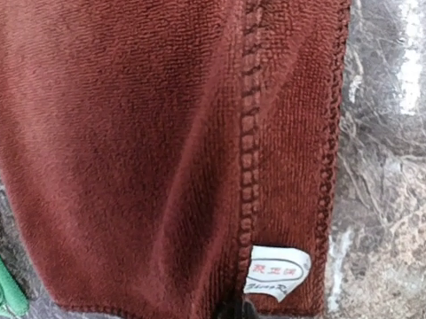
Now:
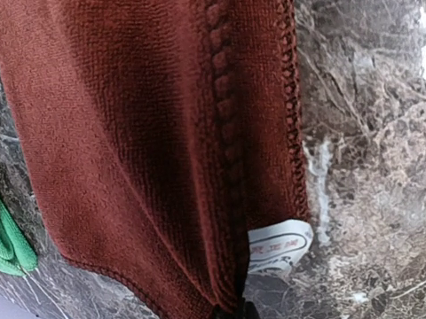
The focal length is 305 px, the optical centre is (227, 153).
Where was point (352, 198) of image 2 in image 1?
[363, 274]
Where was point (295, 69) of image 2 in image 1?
[332, 172]
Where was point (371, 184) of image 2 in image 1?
[381, 264]
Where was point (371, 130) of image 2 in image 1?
[389, 222]
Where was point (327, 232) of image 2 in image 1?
[336, 301]
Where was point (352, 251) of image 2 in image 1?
[356, 314]
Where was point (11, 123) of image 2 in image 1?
[11, 176]
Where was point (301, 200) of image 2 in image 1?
[319, 278]
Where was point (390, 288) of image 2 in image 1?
out of view
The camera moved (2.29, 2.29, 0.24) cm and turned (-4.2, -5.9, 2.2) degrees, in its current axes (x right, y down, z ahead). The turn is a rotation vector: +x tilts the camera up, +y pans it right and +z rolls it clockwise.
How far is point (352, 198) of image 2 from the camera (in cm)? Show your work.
In image 1: (363, 274)
Lens distortion: too large to triangulate
Depth by eye ≈ 10.3 cm
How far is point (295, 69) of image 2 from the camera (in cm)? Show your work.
In image 1: (332, 172)
Lens distortion: too large to triangulate
Depth by eye ≈ 8.7 cm
